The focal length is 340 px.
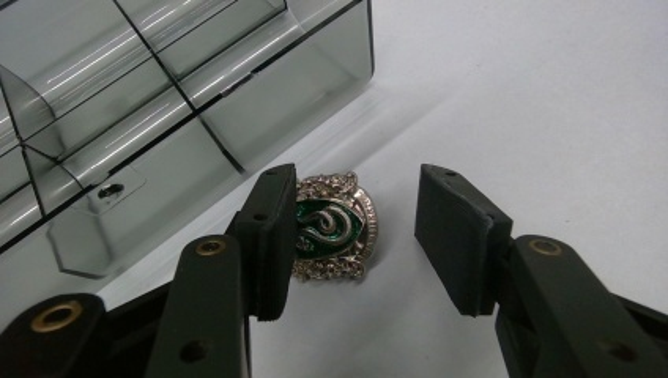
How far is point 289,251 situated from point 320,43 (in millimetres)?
59

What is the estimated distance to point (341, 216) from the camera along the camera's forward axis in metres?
0.106

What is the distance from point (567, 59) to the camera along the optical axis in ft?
0.423

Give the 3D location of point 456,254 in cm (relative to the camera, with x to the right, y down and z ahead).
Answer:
(2.9, 1.5, 8.0)

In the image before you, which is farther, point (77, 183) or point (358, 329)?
point (77, 183)

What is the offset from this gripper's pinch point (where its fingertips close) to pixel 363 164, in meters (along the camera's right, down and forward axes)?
(0.001, -0.011, 0.014)

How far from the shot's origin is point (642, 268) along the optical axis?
0.315 ft

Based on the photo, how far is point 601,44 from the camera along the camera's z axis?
0.129 m

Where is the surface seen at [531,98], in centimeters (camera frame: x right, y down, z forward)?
(7.2, -3.3, 12.5)

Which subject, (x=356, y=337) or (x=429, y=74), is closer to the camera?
(x=356, y=337)

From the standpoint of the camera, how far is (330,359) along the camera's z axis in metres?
0.100

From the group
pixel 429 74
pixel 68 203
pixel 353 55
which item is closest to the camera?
pixel 68 203

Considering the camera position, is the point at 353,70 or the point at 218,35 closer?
the point at 353,70

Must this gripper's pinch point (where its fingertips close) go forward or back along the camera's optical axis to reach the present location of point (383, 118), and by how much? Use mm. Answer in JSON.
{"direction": "forward", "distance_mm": 20}

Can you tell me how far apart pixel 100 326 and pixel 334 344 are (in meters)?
0.066

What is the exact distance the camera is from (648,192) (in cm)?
10.4

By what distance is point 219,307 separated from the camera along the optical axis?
0.171ft

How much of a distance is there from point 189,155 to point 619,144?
0.449ft

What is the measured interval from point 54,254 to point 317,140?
0.294ft

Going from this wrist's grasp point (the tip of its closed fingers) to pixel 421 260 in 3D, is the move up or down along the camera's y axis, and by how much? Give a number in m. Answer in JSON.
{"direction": "down", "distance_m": 0.020}

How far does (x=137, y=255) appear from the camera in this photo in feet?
0.405

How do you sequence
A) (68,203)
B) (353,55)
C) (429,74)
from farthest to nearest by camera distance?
(429,74) > (353,55) > (68,203)

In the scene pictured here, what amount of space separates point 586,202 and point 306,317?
0.095m

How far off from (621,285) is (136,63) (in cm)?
21.2

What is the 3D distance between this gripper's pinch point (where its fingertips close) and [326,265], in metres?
0.025

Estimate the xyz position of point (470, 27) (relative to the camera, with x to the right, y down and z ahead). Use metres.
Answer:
(0.057, -0.068, 0.143)

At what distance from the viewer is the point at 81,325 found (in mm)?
51
